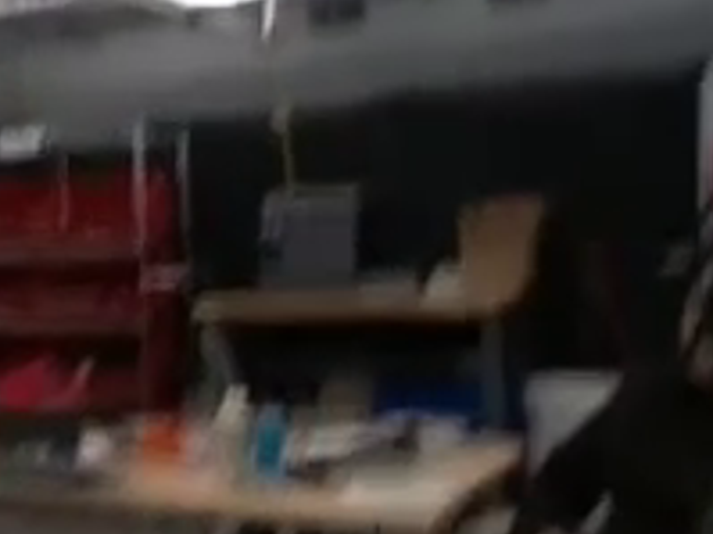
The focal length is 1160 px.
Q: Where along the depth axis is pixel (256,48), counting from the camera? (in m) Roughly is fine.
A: Depth: 5.6 m.
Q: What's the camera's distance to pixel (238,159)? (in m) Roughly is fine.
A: The camera is 5.6 m from pixel (238,159).
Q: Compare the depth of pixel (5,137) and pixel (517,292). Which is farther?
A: Pixel (5,137) lies farther out.
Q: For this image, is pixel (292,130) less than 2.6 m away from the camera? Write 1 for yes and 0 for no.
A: 0
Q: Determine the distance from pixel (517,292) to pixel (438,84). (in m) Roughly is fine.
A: ~1.0 m
